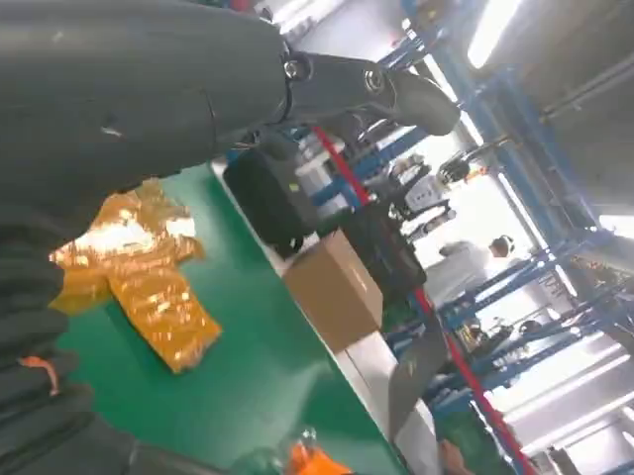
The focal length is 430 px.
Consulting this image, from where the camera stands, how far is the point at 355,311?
3.106 ft

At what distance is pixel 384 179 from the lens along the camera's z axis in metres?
4.08

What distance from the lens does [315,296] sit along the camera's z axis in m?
0.96

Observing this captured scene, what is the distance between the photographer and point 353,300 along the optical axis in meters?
0.94
